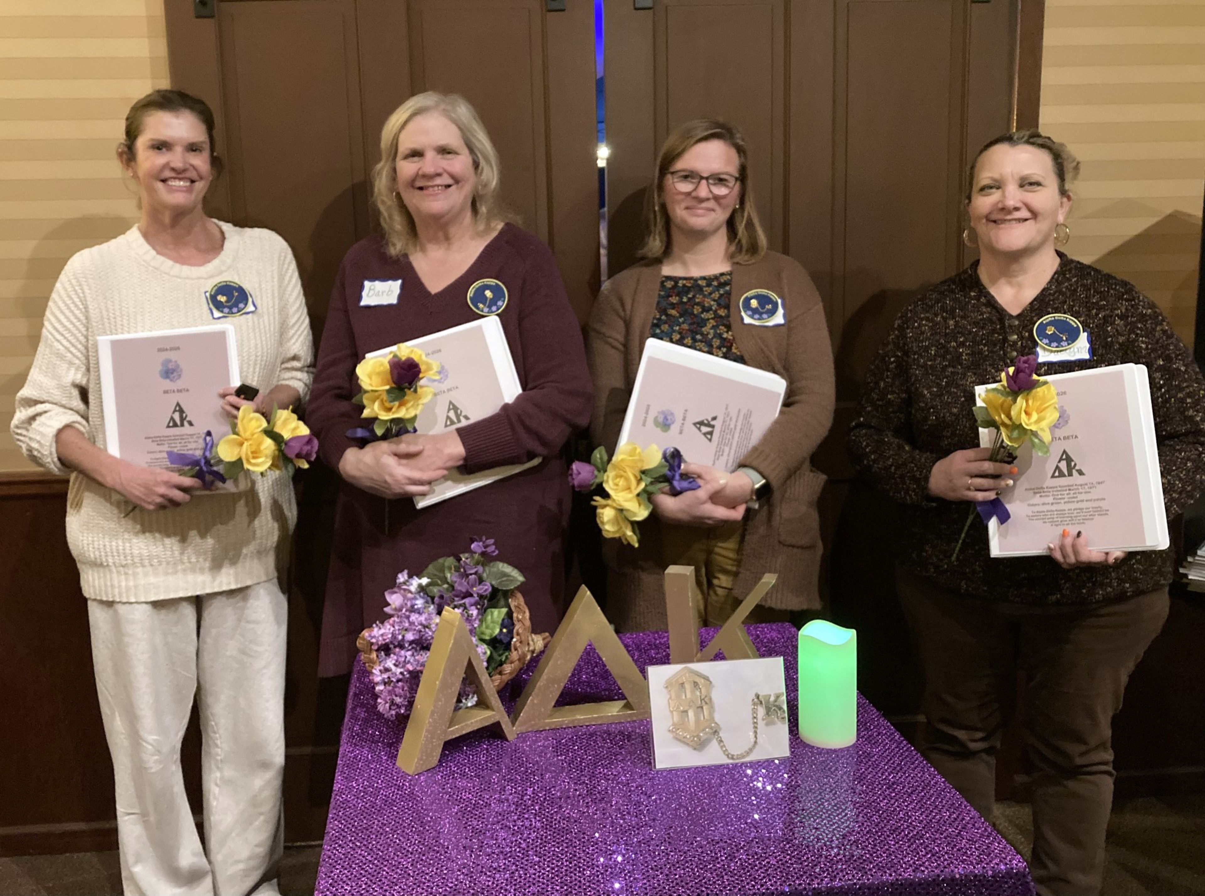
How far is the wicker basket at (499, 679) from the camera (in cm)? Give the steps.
Edge pixels: (367, 669), (530, 627)
Real size ≈ 28.1 cm
Size in pixels = √((530 − 367)² + (669 − 627)²) = 168 px
Focal length ≈ 1000 px
Distance from the camera = focal length × real size ÷ size in pixels = 1000 × 28.1 ÷ 168 = 167.3 cm
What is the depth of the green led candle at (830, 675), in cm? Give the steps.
Edge pixels: (827, 621), (827, 747)
Real size ≈ 19.3 cm
Size in pixels = 747 − 621 = 126 px
Distance from the camera = focal length × real size ÷ size in pixels = 1000 × 19.3 ÷ 126 = 153.2 cm
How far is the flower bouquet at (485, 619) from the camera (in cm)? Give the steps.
Edge pixels: (358, 651), (524, 580)
Real size ≈ 29.2 cm
Size in pixels = √((524 − 358)² + (651 − 580)²) = 181 px
Distance from the camera = focal length × real size ÷ size in pixels = 1000 × 29.2 ÷ 181 = 161.3 cm
